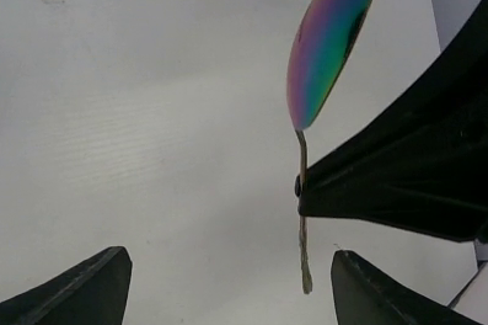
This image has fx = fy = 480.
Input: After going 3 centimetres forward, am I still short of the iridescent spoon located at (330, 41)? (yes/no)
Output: yes
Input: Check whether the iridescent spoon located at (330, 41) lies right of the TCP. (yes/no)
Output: yes
